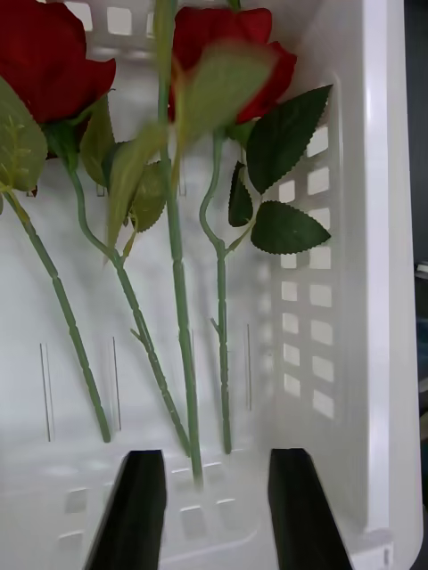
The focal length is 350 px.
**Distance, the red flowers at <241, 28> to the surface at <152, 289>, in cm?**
Approx. 17.8 centimetres.

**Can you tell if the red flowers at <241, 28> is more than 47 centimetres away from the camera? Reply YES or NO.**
NO.

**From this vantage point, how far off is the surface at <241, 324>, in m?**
Approx. 0.286 metres.

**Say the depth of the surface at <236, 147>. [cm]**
Approx. 27.4 centimetres.

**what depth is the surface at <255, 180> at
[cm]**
Approx. 23.0 centimetres.

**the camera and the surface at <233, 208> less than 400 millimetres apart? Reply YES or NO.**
YES.

